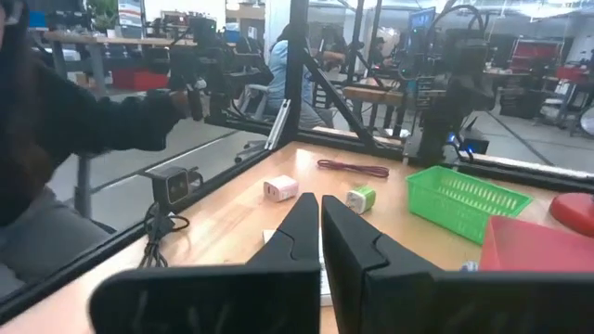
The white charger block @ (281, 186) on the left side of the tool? yes
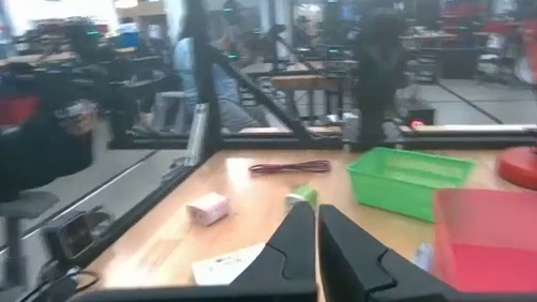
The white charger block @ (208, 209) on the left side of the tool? yes
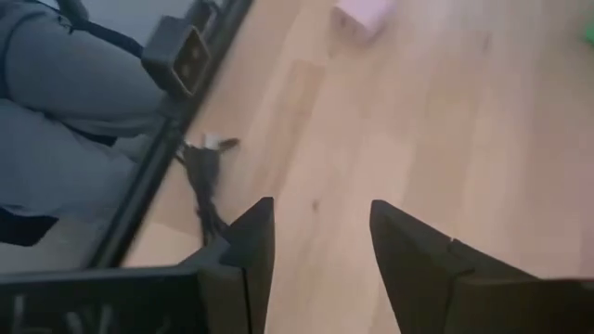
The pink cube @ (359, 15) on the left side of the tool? no
